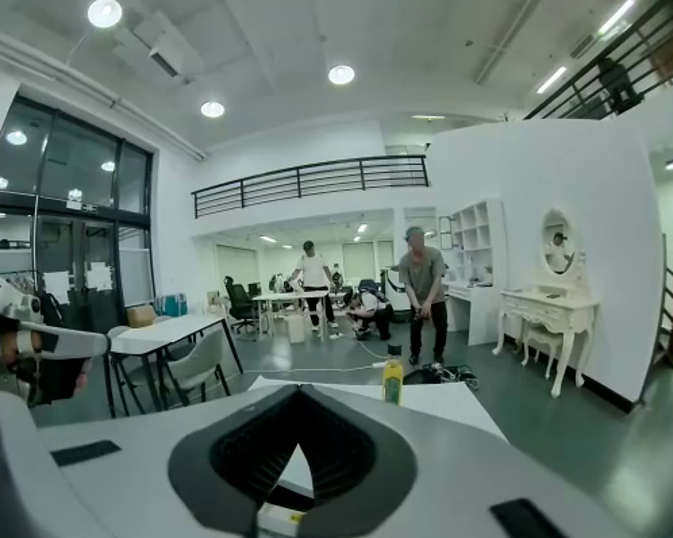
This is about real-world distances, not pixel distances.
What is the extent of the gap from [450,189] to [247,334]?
477.6cm

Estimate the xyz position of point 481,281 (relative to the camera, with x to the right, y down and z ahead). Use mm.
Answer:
(2197, 160, 2831)

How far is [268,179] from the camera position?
4831mm

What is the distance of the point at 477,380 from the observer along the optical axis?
168.1 cm

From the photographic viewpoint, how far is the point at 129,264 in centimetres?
308.8

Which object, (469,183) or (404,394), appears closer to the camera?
(404,394)

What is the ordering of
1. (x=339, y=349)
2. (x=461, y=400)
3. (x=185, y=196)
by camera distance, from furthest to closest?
(x=185, y=196)
(x=339, y=349)
(x=461, y=400)

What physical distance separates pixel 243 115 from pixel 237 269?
5.089m

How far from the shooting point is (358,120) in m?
4.810

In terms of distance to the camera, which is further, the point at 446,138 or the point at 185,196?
the point at 185,196

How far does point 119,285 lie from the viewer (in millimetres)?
2773

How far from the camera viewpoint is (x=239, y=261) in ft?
23.784

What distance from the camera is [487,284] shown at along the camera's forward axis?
101.98 inches

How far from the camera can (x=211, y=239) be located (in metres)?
5.633

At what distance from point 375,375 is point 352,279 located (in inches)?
246.52

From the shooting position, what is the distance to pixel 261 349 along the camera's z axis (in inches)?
113.04

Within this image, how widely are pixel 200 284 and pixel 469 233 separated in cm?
643.1

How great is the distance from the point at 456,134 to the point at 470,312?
9.950ft

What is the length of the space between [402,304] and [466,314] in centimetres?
115.0

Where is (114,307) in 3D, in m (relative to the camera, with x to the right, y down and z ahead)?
(-4.419, 0.703, 2.603)

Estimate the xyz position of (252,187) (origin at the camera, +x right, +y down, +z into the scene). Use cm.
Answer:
(-213.1, -217.0, 484.3)

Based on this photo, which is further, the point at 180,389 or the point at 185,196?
the point at 185,196

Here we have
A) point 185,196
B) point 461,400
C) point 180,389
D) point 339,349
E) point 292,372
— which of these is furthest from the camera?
point 185,196
